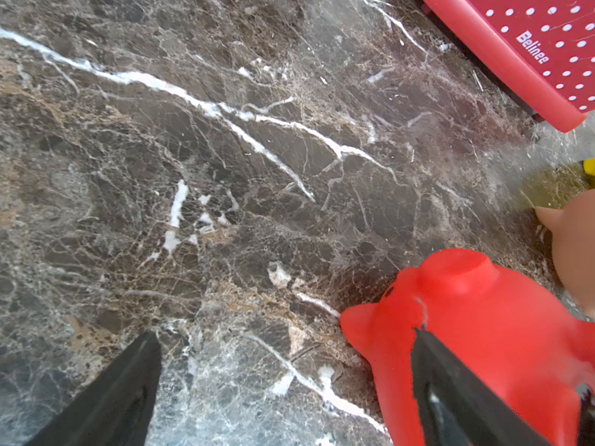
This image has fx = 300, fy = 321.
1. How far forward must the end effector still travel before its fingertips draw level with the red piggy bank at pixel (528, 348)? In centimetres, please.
Still 1.9 cm.
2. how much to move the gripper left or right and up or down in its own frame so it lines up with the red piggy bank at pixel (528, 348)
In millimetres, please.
The gripper should go 101 mm right and 26 mm down.
